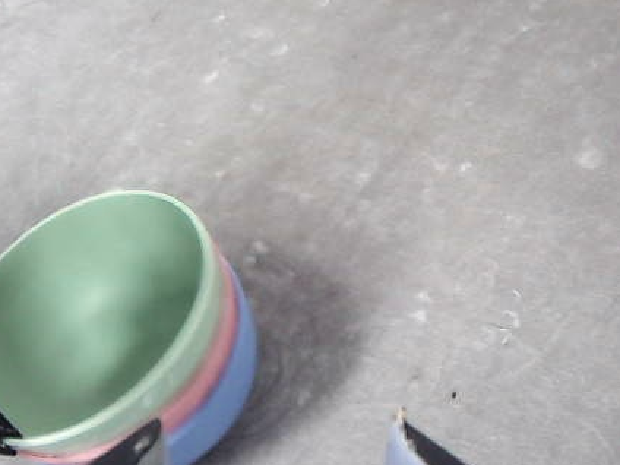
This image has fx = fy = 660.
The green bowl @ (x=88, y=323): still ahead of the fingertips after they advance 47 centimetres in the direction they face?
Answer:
no
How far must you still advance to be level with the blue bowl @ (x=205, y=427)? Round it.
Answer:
about 16 centimetres
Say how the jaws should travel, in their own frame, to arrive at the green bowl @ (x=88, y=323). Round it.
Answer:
left by 11 centimetres; down by 8 centimetres; forward by 25 centimetres
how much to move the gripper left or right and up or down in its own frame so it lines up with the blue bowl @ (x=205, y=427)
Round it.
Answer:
left by 3 centimetres; down by 10 centimetres
